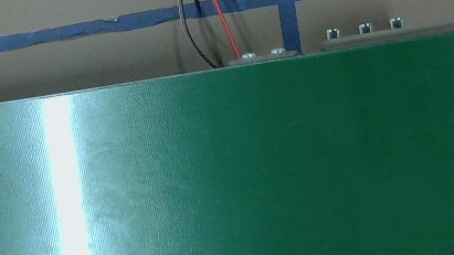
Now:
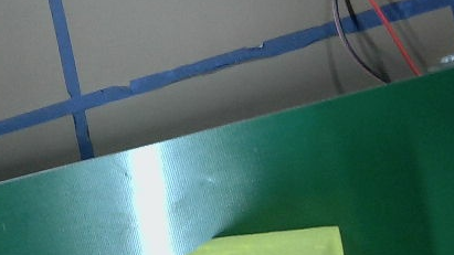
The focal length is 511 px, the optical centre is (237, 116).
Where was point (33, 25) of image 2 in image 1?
out of view
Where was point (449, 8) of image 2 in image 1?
[275, 6]
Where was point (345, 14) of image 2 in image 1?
[189, 1]
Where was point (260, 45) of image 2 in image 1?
[114, 19]
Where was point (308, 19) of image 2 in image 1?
[159, 0]
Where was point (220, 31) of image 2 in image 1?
[79, 1]
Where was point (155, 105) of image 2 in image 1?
[15, 64]
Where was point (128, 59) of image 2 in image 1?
out of view
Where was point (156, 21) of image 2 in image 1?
out of view
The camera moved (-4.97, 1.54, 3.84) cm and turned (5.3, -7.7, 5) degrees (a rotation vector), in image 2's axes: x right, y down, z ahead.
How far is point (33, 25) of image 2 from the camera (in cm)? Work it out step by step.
In image 1: out of view, so can't triangulate
Depth by eye ≈ 34.3 cm
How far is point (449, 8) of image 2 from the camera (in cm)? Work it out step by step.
In image 1: (275, 6)
Lens distortion: small
Without the rotation = (275, 6) rotated by (-5.3, 7.7, -5) degrees = (336, 47)
Shift in x = 336 - 449 = -113 px
Pixels from centre = 336 - 237 = 99 px
Depth = (focal length × move right - pixels from centre × move ahead) / shift = (511 × (-4.97) - 99 × 3.84) / (-113) = (-2539.67 - 380.16) / (-113) = -2919.83 / (-113) = 25.8 cm
